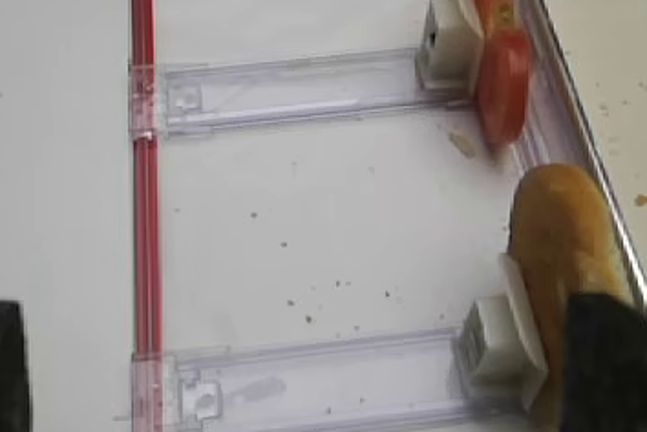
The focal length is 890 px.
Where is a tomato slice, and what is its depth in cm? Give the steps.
Pixel: (503, 75)
Endpoints: (497, 147), (507, 29)
Size in pixels = √((507 - 497)² + (147 - 29)²) = 118 px
True size ≈ 4.8 cm
Distance = focal length · true size / size in pixels = 890 · 4.8 / 118 = 36.2 cm
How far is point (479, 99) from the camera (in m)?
0.384
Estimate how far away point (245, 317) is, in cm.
34.8
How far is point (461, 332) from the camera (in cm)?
34.3
